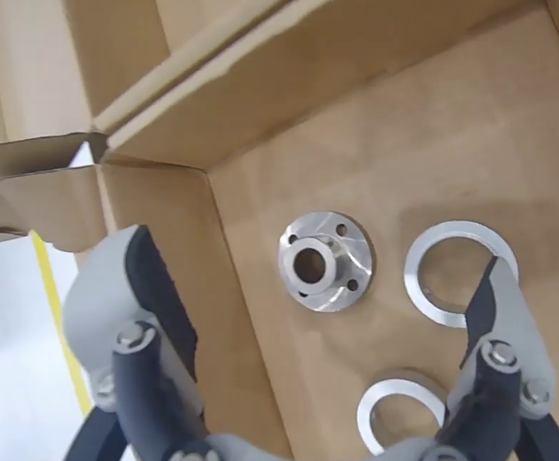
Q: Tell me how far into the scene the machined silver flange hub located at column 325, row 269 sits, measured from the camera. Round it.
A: Approximately 0.17 meters.
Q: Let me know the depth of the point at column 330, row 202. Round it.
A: Around 0.19 meters.
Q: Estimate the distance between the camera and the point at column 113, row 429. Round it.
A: Around 0.08 meters.
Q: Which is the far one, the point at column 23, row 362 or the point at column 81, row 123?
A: The point at column 23, row 362, it's more distant.
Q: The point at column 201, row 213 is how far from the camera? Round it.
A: The camera is 0.22 meters from the point at column 201, row 213.
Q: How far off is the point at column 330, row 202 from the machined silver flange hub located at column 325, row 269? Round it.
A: roughly 0.04 meters
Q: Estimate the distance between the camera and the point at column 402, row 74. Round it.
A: It's 0.16 meters away.
